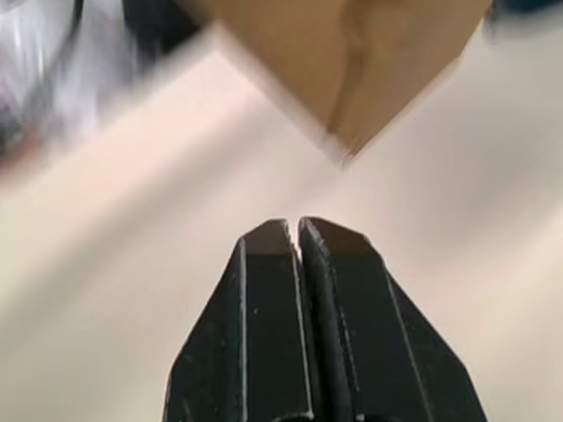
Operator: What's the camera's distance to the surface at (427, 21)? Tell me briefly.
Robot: 0.18 metres.
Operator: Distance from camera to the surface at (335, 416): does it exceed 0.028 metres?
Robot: yes
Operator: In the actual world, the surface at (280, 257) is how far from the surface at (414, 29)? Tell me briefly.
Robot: The distance is about 0.11 metres.
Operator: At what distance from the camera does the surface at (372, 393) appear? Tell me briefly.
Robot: Maybe 0.06 metres.
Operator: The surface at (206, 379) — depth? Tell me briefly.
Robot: Roughly 0.06 metres.
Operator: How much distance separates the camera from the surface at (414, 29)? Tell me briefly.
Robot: About 0.17 metres.
